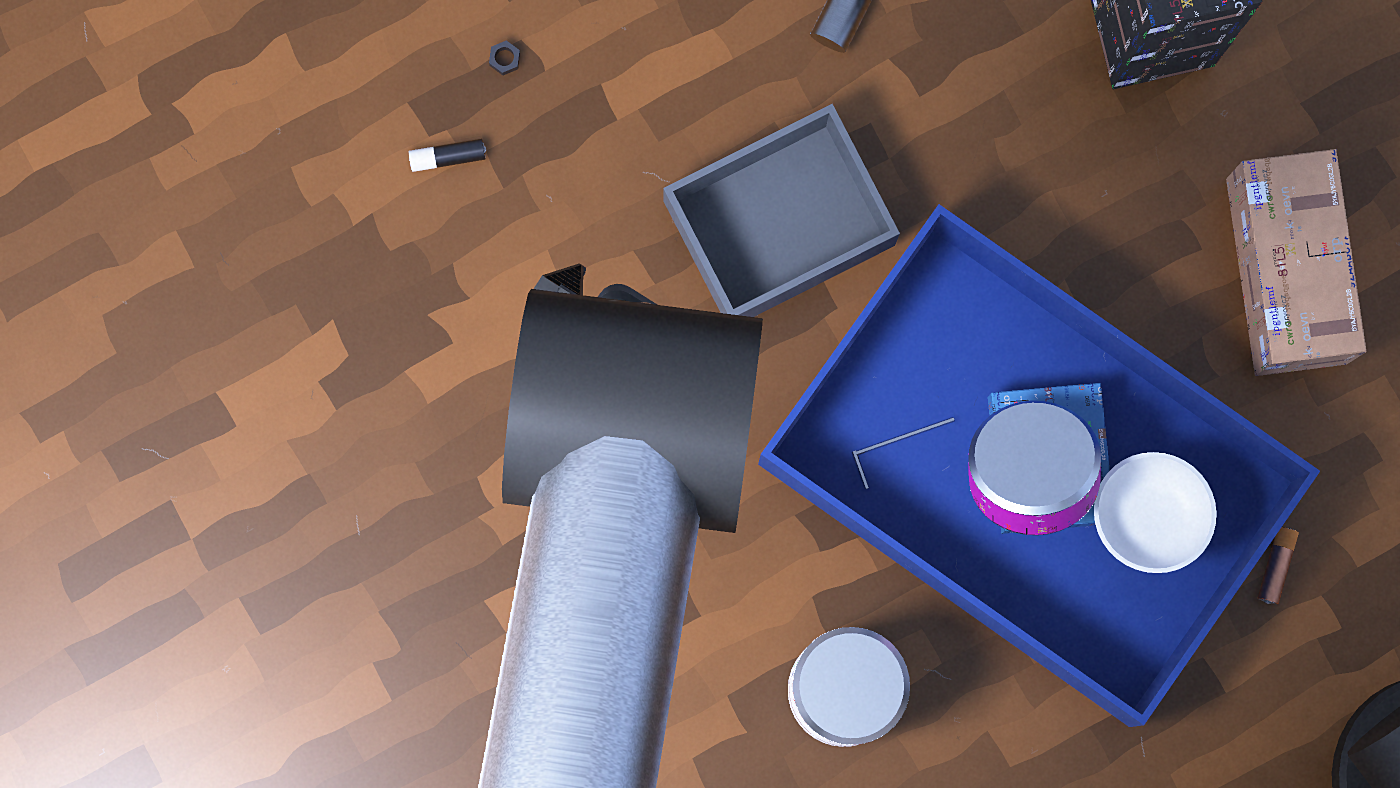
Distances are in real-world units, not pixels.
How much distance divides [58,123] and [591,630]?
0.862 m

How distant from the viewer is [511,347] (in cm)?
241.2

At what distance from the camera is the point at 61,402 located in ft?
7.895

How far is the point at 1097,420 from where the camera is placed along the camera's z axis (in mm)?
2376

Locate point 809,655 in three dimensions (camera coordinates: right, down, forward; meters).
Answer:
(0.069, 0.165, 2.282)

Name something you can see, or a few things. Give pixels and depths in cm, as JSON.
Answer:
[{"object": "bin", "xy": [781, 215], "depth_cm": 242.0}, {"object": "nut", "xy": [502, 47], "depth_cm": 242.5}]

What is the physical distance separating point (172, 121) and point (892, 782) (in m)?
0.652

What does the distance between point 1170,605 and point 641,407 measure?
2.423ft

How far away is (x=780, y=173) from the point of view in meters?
2.423

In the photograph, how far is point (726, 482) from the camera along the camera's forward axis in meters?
1.758

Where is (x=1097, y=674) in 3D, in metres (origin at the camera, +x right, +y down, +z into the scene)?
(0.262, 0.185, 2.388)

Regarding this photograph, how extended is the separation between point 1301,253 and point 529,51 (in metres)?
0.531

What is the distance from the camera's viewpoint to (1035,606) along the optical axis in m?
2.393

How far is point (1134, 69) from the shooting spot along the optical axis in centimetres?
237.4

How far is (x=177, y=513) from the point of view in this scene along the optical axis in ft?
7.871
